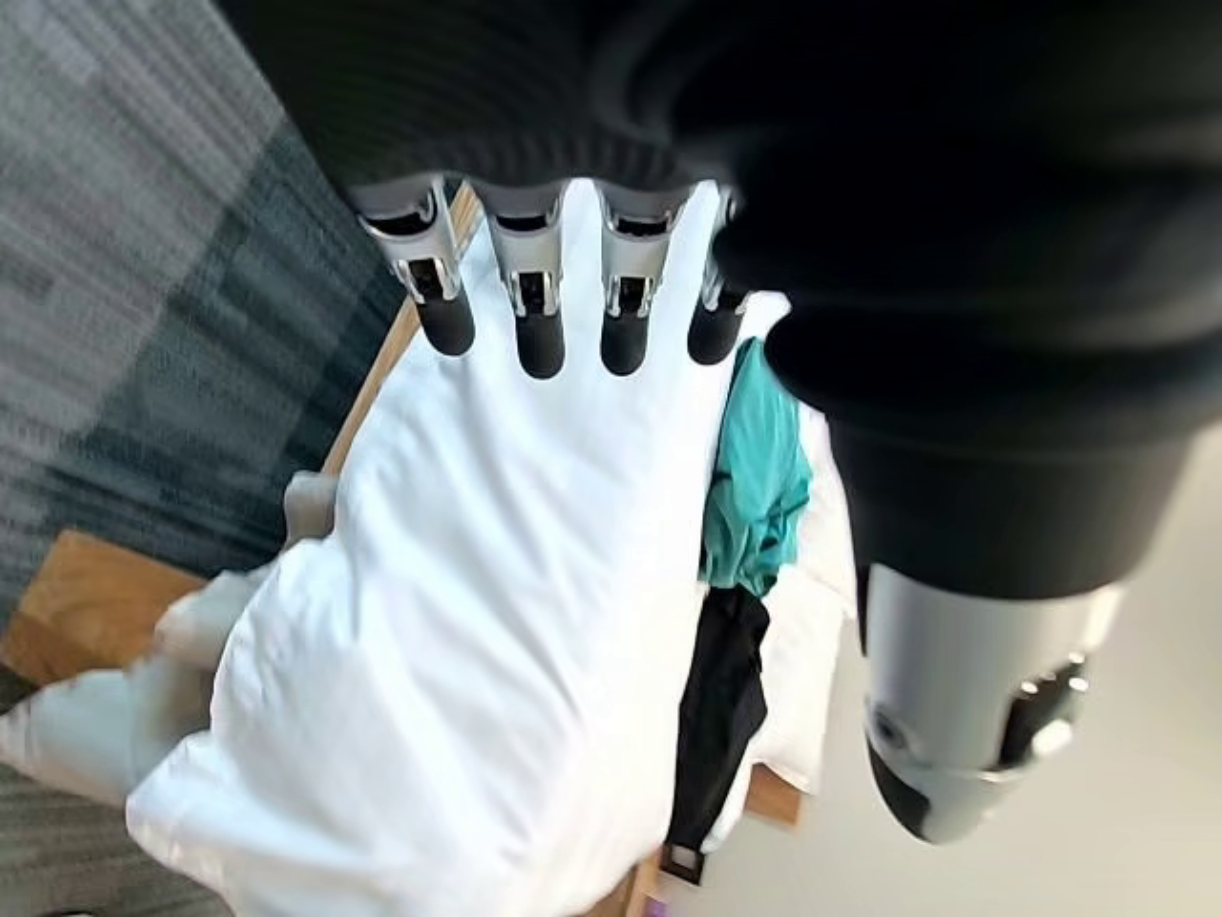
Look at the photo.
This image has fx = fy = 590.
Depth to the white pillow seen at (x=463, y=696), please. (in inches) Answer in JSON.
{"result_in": 15.6}
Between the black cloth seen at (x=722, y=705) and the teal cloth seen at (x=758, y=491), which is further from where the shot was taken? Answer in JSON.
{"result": "black cloth"}
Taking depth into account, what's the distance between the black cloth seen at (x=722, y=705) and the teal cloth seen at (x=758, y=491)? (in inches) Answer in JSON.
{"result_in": 9.7}
